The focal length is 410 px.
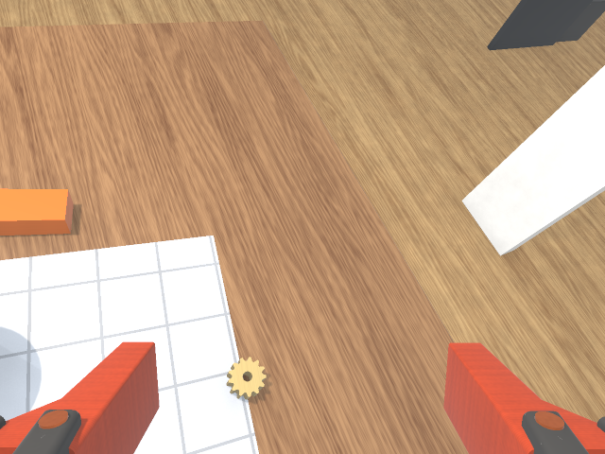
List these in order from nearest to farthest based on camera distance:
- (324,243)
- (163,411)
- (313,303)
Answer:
(163,411)
(313,303)
(324,243)

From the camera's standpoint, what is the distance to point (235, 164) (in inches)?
15.93

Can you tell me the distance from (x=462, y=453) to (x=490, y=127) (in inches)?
71.65

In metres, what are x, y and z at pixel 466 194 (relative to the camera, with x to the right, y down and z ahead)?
(0.641, -0.127, 1.585)

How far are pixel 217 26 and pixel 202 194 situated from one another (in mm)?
258

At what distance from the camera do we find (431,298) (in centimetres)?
129.2

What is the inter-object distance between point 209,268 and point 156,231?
56mm

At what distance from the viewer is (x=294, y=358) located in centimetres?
32.2

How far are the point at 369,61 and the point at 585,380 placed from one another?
1.496m

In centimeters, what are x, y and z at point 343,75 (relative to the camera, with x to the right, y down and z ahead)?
(17.9, -65.9, 176.1)

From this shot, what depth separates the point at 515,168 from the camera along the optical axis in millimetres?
1327

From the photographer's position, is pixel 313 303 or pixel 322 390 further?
pixel 313 303

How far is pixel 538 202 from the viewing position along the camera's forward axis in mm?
1287

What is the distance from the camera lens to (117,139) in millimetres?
382

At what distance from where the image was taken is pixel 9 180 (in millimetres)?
333

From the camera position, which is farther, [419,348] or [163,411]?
[419,348]

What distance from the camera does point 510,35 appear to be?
2.186 metres
